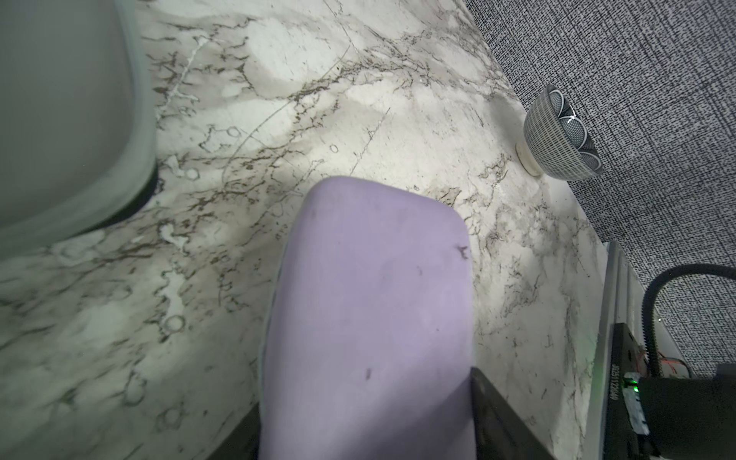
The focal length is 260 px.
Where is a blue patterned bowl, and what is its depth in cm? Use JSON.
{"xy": [562, 137], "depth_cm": 28.0}
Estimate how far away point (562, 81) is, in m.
0.445
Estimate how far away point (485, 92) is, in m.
0.324
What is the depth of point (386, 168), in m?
0.171
